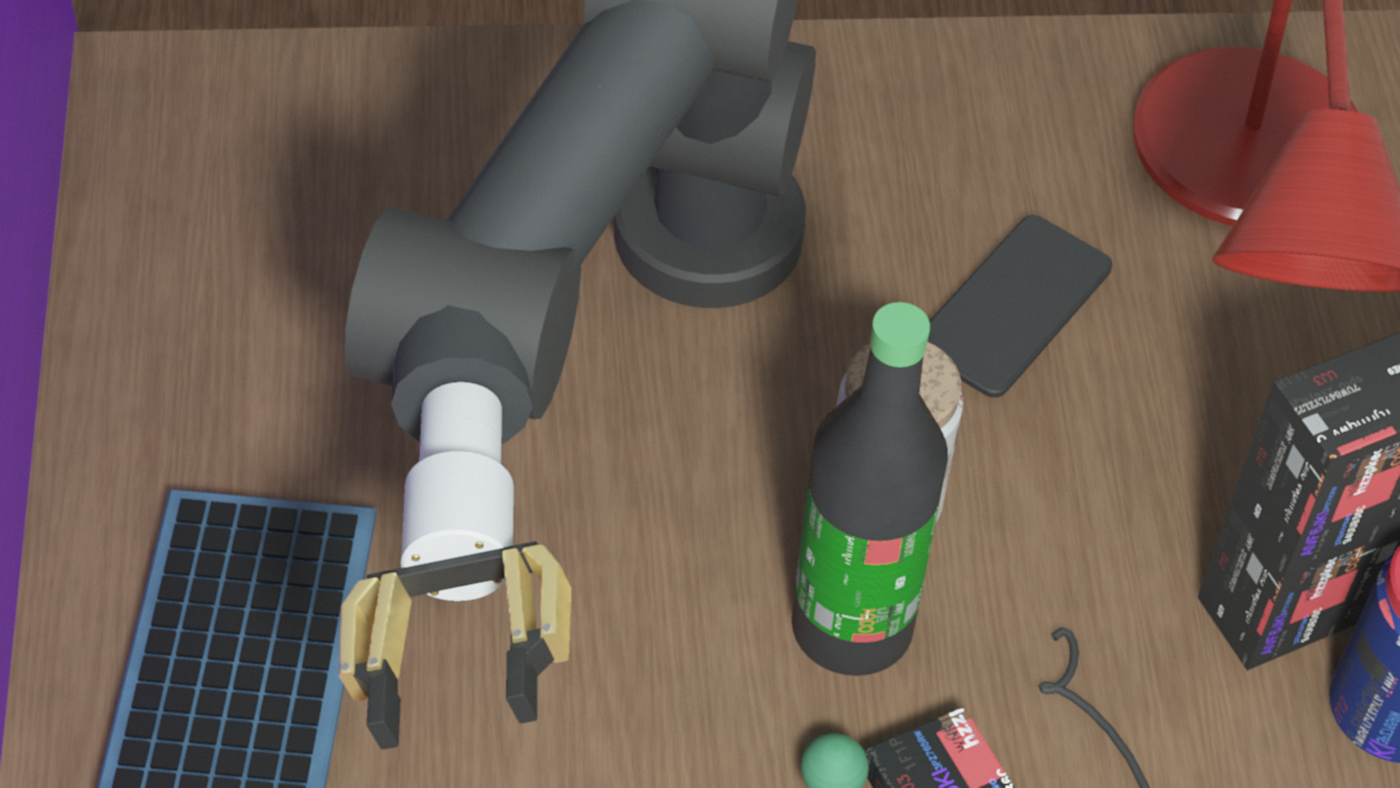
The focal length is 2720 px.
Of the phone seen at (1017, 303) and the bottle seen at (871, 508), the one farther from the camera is the phone.
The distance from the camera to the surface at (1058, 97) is 1.95 metres.
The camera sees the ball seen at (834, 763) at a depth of 1.58 metres.
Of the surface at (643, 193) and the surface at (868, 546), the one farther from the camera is the surface at (643, 193).
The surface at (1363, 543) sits 1.60 metres from the camera.
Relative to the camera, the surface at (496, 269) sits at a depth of 1.47 metres.
